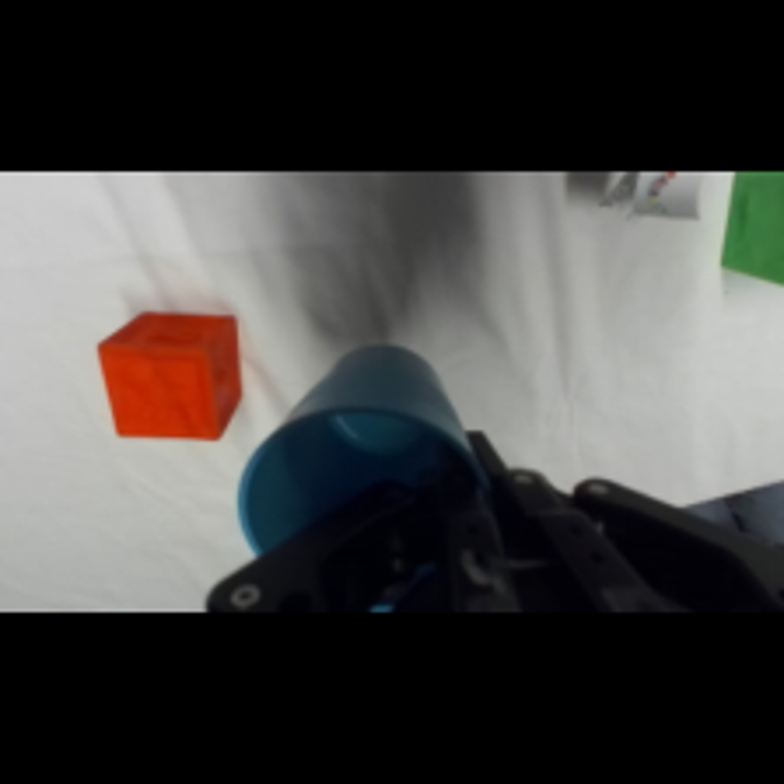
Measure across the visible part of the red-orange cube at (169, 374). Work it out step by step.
True span ≈ 7.3 cm
Endpoints: (169, 313), (169, 435)
Apparent span = 435 - 313 = 122 px
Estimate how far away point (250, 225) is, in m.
0.237
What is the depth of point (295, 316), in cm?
26.1
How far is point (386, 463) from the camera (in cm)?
19.5
